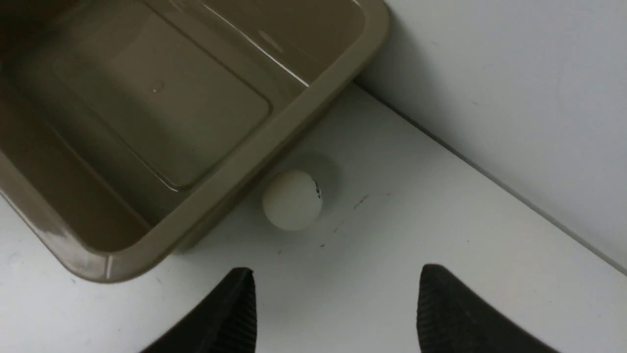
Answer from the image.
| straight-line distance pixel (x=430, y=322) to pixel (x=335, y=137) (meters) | 0.252 |
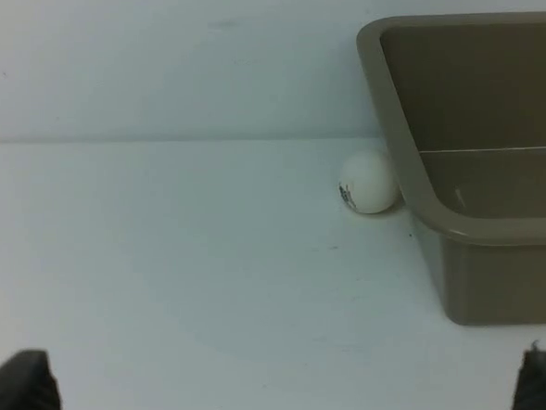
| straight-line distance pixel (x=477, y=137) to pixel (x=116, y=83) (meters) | 0.254 |
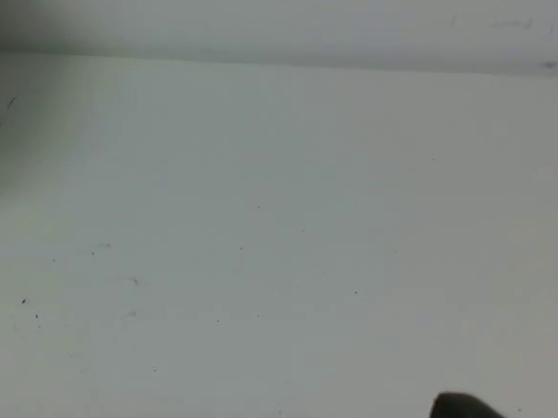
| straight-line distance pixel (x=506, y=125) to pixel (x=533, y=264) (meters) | 0.137 |
